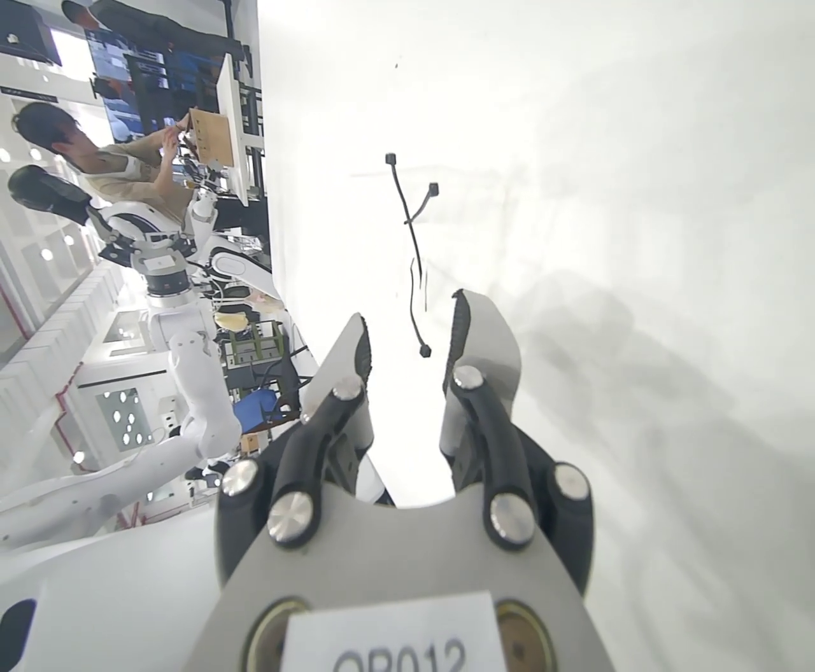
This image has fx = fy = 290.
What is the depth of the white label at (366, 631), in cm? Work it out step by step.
True size ~ 3.2 cm
Edges: (286, 631), (498, 631)
Size in pixels = 498 - 286 = 212 px
Depth = focal length * true size / size in pixels = 290 * 3.2 / 212 = 4.4 cm
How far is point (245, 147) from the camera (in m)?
1.403
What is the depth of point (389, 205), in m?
0.225
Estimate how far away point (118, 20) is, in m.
2.315
